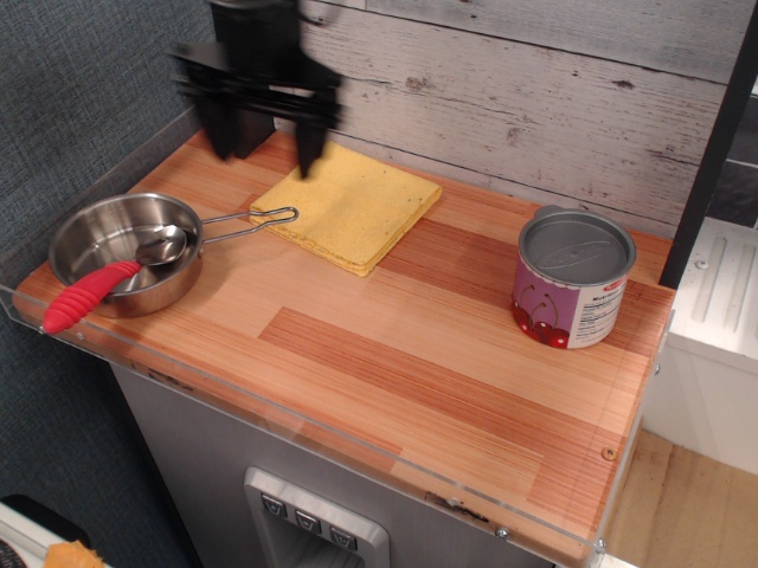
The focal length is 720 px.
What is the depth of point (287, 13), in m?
0.383
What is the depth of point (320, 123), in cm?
39.9
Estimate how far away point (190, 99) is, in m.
0.409
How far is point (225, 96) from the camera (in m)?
0.411
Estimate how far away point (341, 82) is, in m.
0.381
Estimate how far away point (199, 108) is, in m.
0.411
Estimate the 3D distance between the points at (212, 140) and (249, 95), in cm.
4.1
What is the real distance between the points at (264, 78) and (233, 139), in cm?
7.4
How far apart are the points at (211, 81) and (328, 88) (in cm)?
7.8
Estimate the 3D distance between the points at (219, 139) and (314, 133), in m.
0.068
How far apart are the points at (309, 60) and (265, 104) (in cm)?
3.5
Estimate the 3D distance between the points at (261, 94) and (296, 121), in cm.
3.0
